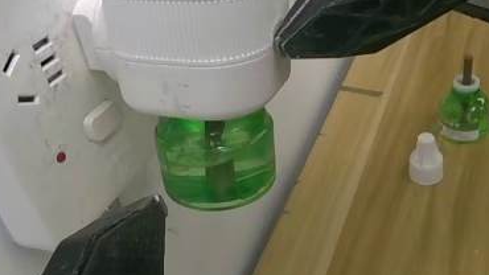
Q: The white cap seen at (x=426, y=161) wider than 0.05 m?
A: no
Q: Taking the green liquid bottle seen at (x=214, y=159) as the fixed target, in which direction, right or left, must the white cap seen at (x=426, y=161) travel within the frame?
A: left
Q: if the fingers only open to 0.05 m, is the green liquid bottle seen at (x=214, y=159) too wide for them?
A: no
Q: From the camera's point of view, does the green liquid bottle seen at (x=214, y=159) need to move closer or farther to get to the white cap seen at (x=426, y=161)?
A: farther
